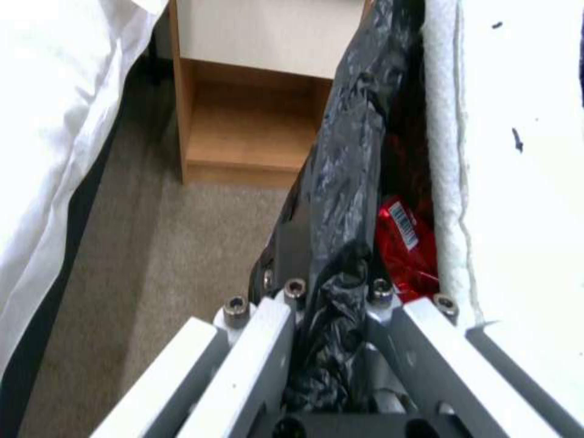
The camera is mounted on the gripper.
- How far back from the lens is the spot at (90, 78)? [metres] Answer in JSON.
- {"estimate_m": 0.296}
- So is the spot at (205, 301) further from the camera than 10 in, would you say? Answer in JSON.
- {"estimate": true}
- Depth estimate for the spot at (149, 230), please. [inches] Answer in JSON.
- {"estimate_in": 27.4}
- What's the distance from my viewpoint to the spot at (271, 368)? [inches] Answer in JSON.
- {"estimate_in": 3.0}
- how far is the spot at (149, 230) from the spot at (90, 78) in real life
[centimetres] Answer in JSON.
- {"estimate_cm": 44.0}
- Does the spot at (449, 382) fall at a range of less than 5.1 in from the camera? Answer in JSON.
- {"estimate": true}
